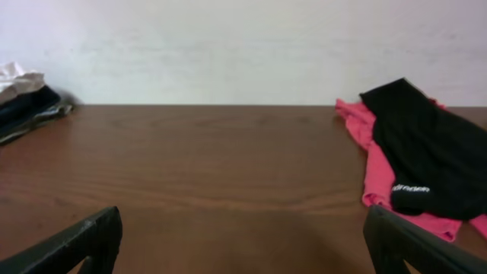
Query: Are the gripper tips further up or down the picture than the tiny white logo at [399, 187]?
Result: Down
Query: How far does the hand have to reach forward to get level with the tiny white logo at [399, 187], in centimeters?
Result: 20.6 cm
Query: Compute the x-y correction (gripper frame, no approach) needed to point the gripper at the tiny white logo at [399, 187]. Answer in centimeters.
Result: Right 21.6 cm, down 13.3 cm
